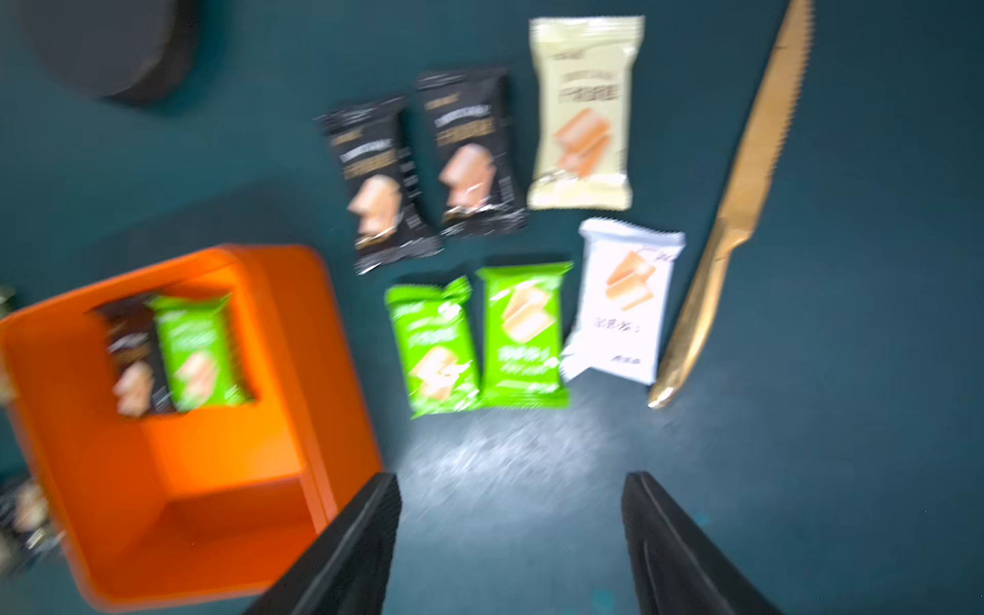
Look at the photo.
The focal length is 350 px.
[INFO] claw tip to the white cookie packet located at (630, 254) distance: 0.14 m
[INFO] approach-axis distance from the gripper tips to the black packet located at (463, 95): 0.16 m
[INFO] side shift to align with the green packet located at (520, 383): 0.01 m right
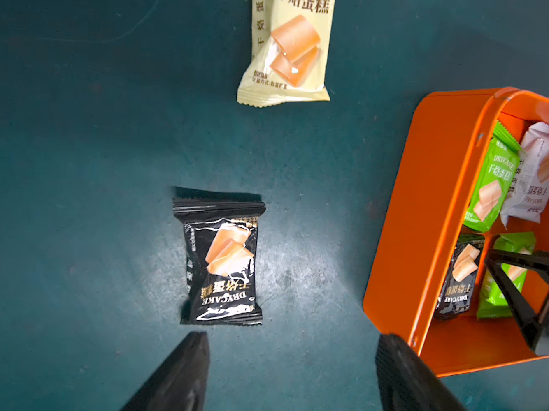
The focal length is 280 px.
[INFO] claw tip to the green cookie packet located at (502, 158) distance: 0.22 m
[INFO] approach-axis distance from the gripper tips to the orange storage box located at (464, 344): 0.09 m
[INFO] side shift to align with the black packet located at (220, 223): 0.04 m left
